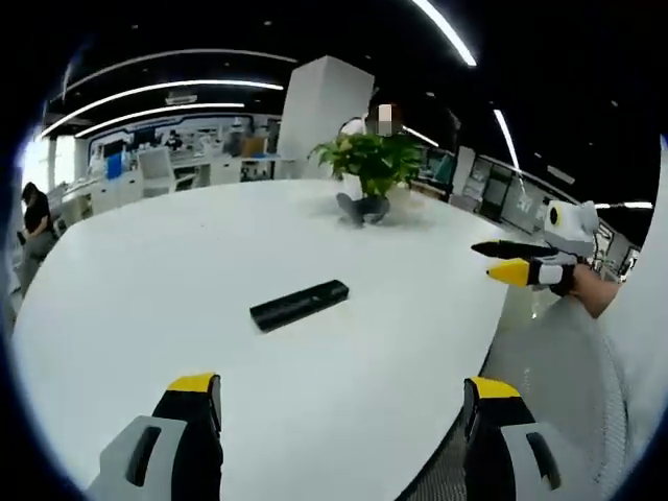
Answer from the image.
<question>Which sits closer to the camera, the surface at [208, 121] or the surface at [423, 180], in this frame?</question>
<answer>The surface at [423, 180].</answer>
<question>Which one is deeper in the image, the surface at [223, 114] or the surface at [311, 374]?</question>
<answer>The surface at [223, 114].</answer>
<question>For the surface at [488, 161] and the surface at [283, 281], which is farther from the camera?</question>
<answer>The surface at [488, 161].</answer>
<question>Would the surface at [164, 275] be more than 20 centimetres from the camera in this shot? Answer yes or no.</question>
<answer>Yes.</answer>
